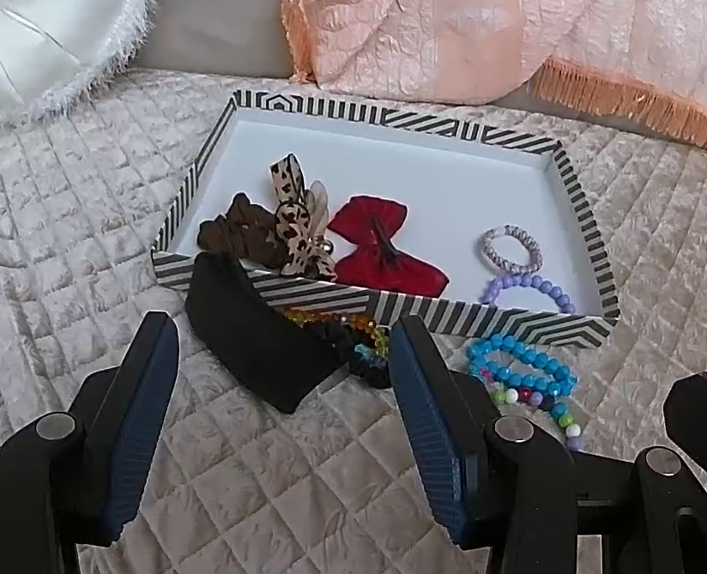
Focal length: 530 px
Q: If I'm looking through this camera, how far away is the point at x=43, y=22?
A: 0.403 m.
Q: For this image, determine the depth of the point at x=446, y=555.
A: 0.257 m.
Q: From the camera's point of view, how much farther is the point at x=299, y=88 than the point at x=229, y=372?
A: 0.260 m.
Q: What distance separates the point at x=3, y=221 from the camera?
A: 0.367 m.
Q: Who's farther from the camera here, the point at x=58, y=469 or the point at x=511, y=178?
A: The point at x=511, y=178.
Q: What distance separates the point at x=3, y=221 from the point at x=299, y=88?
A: 0.361 m.
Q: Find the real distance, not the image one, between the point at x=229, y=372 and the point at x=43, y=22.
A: 0.388 m.
